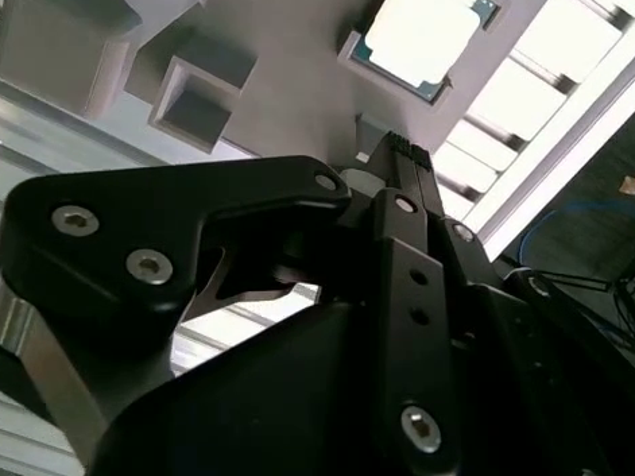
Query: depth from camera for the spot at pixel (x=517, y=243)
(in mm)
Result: 1360mm.
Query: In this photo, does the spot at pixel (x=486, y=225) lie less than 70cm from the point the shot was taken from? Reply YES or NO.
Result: YES.
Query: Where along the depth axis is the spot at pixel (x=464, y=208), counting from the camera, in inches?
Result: 12.5in.
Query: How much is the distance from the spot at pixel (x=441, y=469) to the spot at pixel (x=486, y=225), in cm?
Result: 27.9cm.
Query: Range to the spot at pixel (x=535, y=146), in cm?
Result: 29.1cm.
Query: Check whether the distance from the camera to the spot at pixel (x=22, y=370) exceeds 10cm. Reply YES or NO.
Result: NO.
